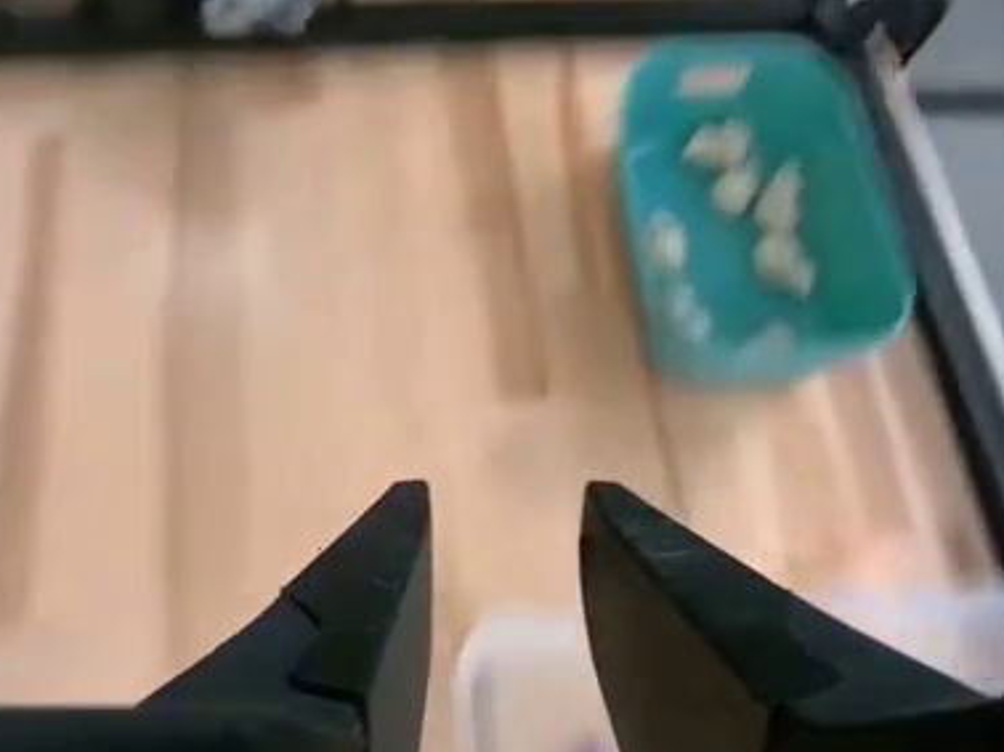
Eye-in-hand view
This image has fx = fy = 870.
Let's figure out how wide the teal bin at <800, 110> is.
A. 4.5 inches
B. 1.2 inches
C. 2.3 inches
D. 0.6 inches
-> A
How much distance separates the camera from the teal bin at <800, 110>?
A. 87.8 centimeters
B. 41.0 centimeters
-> B
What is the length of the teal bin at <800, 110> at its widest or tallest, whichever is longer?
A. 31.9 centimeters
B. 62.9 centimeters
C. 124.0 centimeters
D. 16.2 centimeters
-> D
